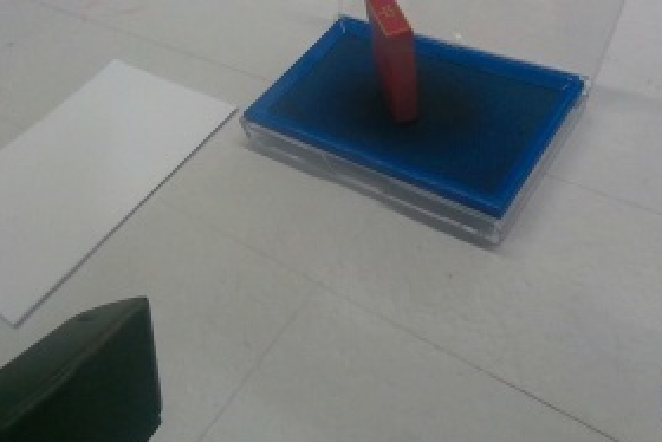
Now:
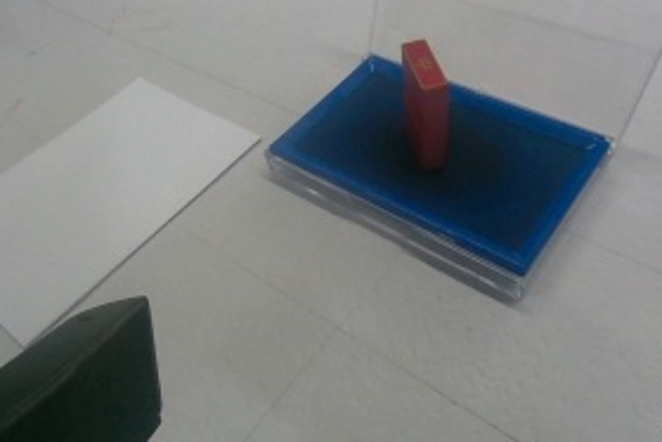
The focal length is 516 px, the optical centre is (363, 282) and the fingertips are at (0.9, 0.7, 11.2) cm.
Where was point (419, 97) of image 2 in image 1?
[385, 47]
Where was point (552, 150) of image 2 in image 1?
[526, 93]
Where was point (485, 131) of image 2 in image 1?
[458, 80]
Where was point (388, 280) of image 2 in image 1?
[368, 234]
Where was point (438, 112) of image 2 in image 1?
[405, 60]
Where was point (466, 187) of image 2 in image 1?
[441, 137]
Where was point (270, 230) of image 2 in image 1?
[250, 195]
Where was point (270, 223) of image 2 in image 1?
[249, 189]
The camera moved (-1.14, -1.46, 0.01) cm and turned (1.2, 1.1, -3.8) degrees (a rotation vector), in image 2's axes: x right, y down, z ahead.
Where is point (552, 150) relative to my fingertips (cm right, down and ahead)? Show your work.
Same point in image 1: (526, 93)
Lens distortion: small
Without the rotation = (526, 93) rotated by (-1.2, -1.1, 3.8) degrees = (526, 117)
Parallax in y = 117 − 150 = -33 px
Pixels from centre = 117 − 282 = -165 px
Depth = (focal length × move down − pixels from centre × move ahead) / parallax = (516 × (-1.46) − (-165) × 0.01) / (-33) = (-753.36 − (-1.65)) / (-33) = -751.71 / (-33) = 22.8 cm
Right of the camera = (x − centre x) × depth / focal length = (552 − 363) × 22.8 / 516 = 8.4 cm
Down from the camera = (y − centre y) × depth / focal length = (150 − 282) × 22.8 / 516 = -5.8 cm
From the fingertips = (right, down, depth) − fingertips = (8.4, -5.8, 22.8) − (0.9, 0.7, 11.2) = (7.5, -6.5, 11.6) cm
If I closed now, would that point be between the fingertips? no
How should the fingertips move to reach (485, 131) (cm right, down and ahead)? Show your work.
Same point in image 1: (458, 80)
Lens distortion: small
Without the rotation = (458, 80) rotated by (-1.2, -1.1, 3.8) degrees = (460, 99)
Parallax in y = 99 − 131 = -32 px
Pixels from centre = 99 − 282 = -183 px
Depth = (focal length × move down − pixels from centre × move ahead) / parallax = (516 × (-1.46) − (-183) × 0.01) / (-32) = (-753.36 − (-1.83)) / (-32) = -751.53 / (-32) = 23.5 cm
Right of the camera = (x − centre x) × depth / focal length = (485 − 363) × 23.5 / 516 = 5.6 cm
Down from the camera = (y − centre y) × depth / focal length = (131 − 282) × 23.5 / 516 = -6.9 cm
From the fingertips = (right, down, depth) − fingertips = (5.6, -6.9, 23.5) − (0.9, 0.7, 11.2) = (4.7, -7.6, 12.3) cm
If I closed now, would that point be between the fingertips? no
